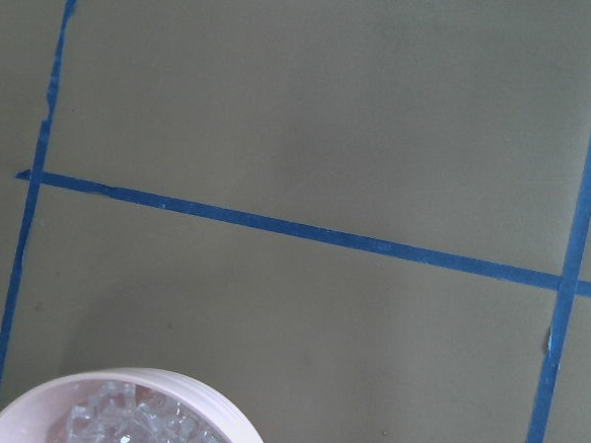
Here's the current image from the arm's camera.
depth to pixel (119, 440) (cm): 32
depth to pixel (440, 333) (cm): 32
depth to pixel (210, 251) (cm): 35
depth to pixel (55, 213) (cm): 38
